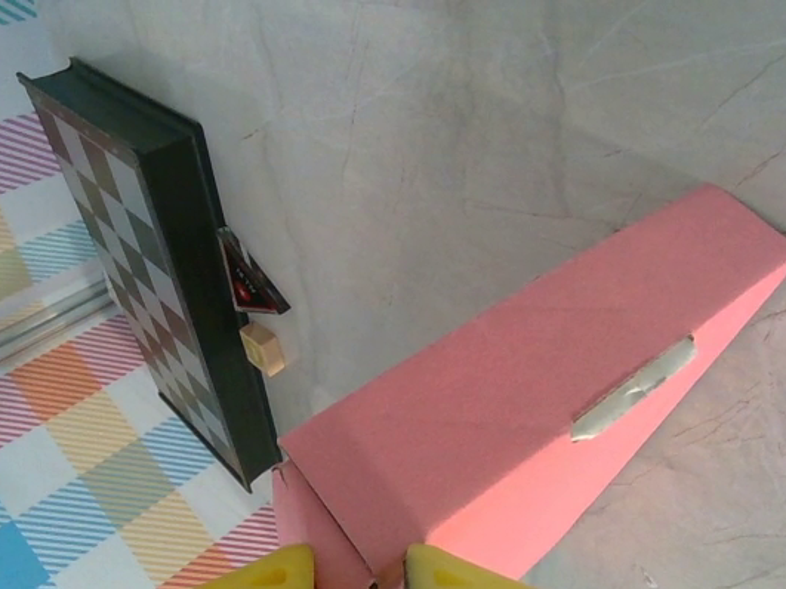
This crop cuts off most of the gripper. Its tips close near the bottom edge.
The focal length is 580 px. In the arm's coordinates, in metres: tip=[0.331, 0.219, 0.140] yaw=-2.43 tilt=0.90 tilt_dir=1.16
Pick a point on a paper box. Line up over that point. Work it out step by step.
Paper box: at (472, 452)
Where the gripper would land: (421, 524)
Gap right in the picture ~ -0.003 m
Gap up in the picture ~ 0.004 m
Picture right, in the arm's axes = (cos(yaw), sin(yaw)) = (cos(-2.43), sin(-2.43)) = (-0.757, -0.653)
Picture up, in the arm's axes = (-sin(yaw), cos(yaw)) = (0.653, -0.757)
Move = gap right * picture right + gap up * picture up = -0.003 * (-0.757, -0.653) + 0.004 * (0.653, -0.757) = (0.005, -0.001) m
Target = tip + move = (0.331, 0.219) + (0.005, -0.001) = (0.336, 0.218) m
Distance to move = sqrt(0.005**2 + (-0.001)**2) = 0.005 m
Lined up already (within 0.02 m)? 0.005 < 0.02, so yes
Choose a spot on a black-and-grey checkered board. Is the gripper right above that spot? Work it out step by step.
Black-and-grey checkered board: at (104, 185)
Where the gripper would land: (421, 524)
Gap right in the picture ~ -0.357 m
Gap up in the picture ~ -0.111 m (measured in the arm's xy plane; from this camera angle, the point appears above the landing spot)
Picture right, in the arm's axes = (cos(yaw), sin(yaw)) = (cos(-2.43), sin(-2.43)) = (-0.757, -0.653)
Picture up, in the arm's axes = (-sin(yaw), cos(yaw)) = (0.653, -0.757)
Move = gap right * picture right + gap up * picture up = -0.357 * (-0.757, -0.653) + (-0.111) * (0.653, -0.757) = (0.198, 0.317) m
Target = tip + move = (0.331, 0.219) + (0.198, 0.317) = (0.529, 0.536) m
Distance to move = sqrt(0.198**2 + 0.317**2) = 0.374 m
Lined up (within 0.02 m)? 0.374 >= 0.02, so no
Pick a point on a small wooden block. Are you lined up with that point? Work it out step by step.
Small wooden block: at (262, 347)
Where the gripper would land: (421, 524)
Gap right in the picture ~ -0.236 m
Gap up in the picture ~ -0.200 m (measured in the arm's xy plane; from this camera angle, the point appears above the landing spot)
Picture right, in the arm's axes = (cos(yaw), sin(yaw)) = (cos(-2.43), sin(-2.43)) = (-0.757, -0.653)
Picture up, in the arm's axes = (-sin(yaw), cos(yaw)) = (0.653, -0.757)
Move = gap right * picture right + gap up * picture up = -0.236 * (-0.757, -0.653) + (-0.200) * (0.653, -0.757) = (0.048, 0.306) m
Target = tip + move = (0.331, 0.219) + (0.048, 0.306) = (0.379, 0.525) m
Distance to move = sqrt(0.048**2 + 0.306**2) = 0.310 m
Lined up (within 0.02 m)? 0.310 >= 0.02, so no
